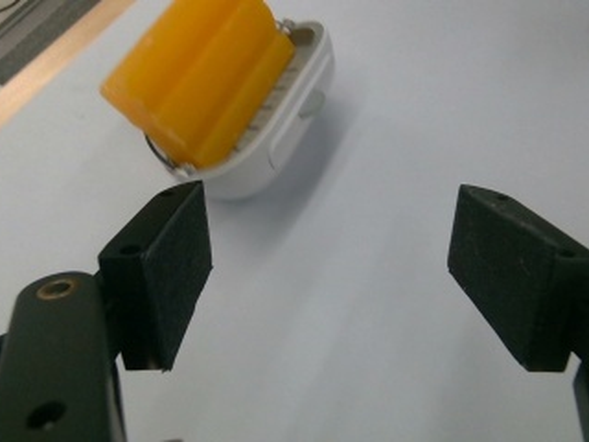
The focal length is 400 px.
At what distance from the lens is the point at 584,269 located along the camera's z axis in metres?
0.074

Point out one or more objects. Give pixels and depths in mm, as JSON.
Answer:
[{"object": "white holder", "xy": [288, 139], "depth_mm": 220}, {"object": "orange block", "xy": [194, 78], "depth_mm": 212}]

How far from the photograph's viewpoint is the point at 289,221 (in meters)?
0.251

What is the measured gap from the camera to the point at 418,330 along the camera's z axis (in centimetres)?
21.4

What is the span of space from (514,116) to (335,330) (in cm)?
18.7

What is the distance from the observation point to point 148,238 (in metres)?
0.081

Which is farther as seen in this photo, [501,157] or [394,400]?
[501,157]

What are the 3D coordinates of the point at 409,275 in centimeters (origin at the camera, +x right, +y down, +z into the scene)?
(6.6, 3.1, 22.7)

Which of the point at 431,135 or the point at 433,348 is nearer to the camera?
the point at 433,348

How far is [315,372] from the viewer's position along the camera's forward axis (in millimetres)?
211

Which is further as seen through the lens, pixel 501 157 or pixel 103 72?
pixel 103 72

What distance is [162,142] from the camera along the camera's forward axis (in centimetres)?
21.0

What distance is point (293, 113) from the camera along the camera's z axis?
0.733 feet

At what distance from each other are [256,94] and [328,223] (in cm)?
8.9

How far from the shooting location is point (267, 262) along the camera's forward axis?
241 millimetres

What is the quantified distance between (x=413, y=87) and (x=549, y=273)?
237mm

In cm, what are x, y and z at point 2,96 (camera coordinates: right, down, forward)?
(-25.9, -11.0, 35.8)

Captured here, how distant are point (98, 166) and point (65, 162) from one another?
0.088ft
